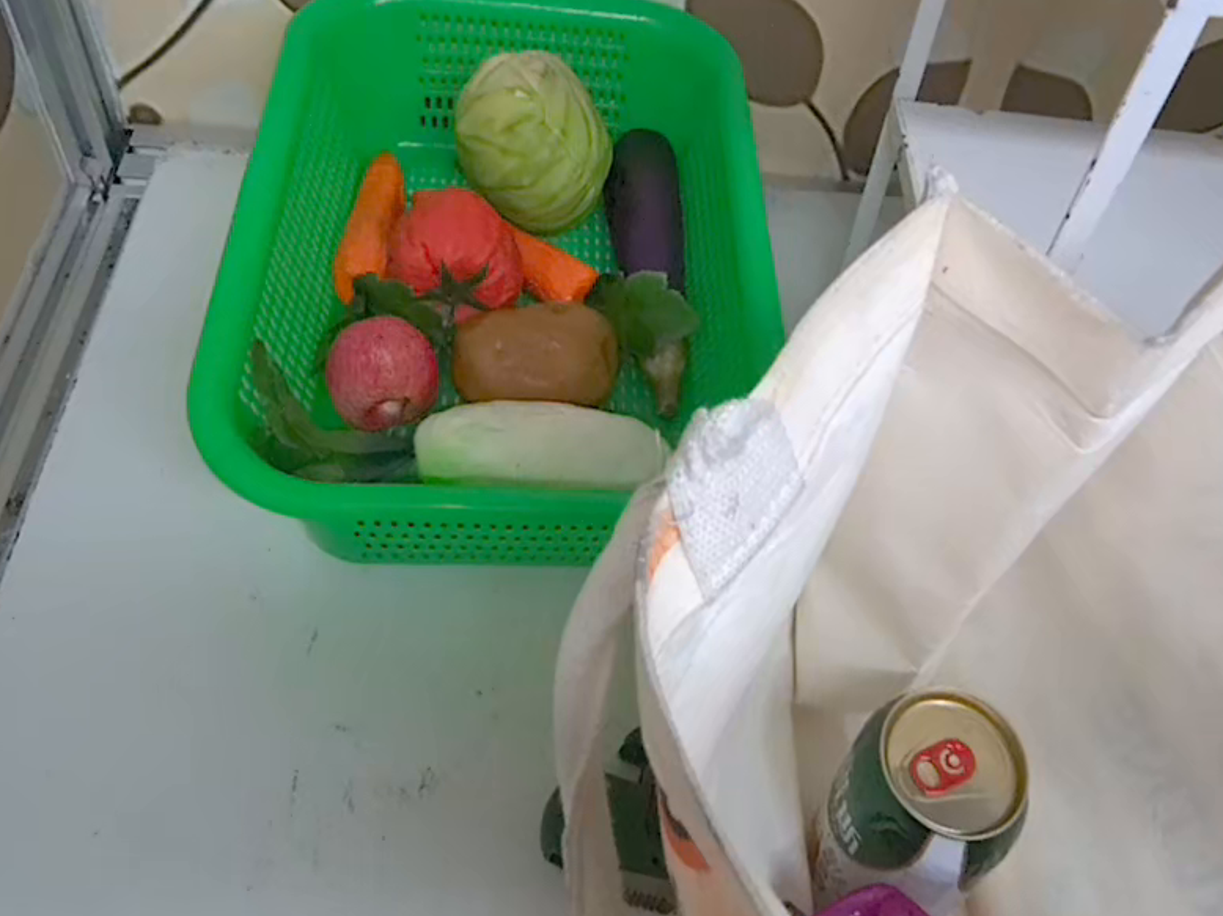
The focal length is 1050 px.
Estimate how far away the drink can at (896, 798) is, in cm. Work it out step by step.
True span ≈ 7.3 cm
Endpoints: (826, 798), (1025, 798)
Span in pixels = 1025 − 826 = 199 px
Distance from the camera = focal length × true span ÷ span in pixels = 1050 × 7.3 ÷ 199 = 38.5 cm
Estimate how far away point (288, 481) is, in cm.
43.3
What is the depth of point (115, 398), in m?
0.56
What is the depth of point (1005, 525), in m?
0.33
